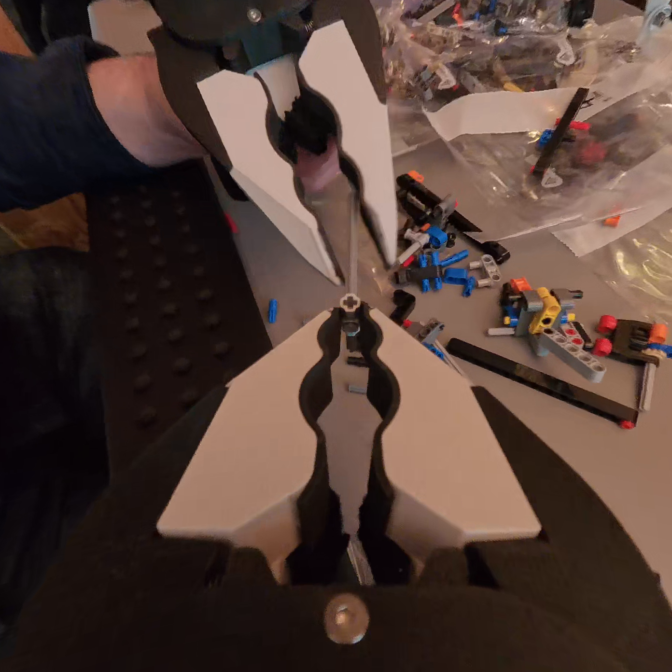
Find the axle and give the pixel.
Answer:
(353,236)

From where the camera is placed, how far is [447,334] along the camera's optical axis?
0.239 metres

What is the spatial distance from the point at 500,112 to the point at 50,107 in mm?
321

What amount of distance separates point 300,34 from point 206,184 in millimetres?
172

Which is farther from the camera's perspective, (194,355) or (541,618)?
(194,355)

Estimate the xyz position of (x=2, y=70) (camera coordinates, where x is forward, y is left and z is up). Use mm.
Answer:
(284, 228, 182)

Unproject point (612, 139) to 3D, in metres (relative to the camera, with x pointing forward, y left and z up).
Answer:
(0.285, -0.206, 0.145)

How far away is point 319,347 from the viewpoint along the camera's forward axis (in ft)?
0.356

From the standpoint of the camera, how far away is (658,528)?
171 millimetres

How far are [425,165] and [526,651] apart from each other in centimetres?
33.7

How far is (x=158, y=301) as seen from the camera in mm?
253

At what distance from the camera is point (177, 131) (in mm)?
280

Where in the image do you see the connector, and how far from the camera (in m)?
(349, 302), 0.139 m

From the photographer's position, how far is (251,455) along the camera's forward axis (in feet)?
0.250

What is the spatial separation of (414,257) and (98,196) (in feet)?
0.829

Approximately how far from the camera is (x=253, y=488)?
0.228 feet

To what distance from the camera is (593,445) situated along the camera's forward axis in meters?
0.194
